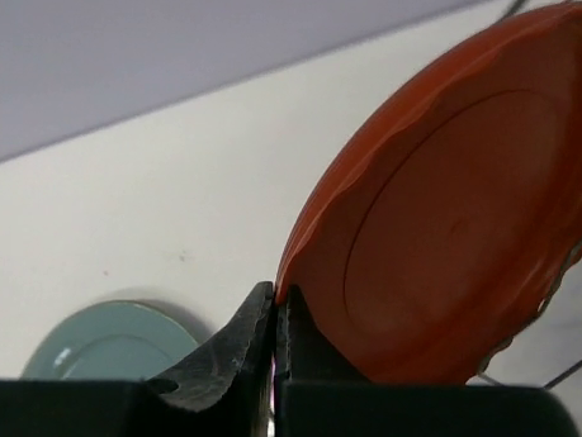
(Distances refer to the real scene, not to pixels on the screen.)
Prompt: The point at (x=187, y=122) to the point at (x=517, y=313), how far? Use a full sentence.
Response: The distance from the point at (x=187, y=122) to the point at (x=517, y=313) is 34cm.

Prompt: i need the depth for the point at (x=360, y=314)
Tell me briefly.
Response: The depth of the point at (x=360, y=314) is 17cm.

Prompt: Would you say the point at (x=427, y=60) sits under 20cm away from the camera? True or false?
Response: False.

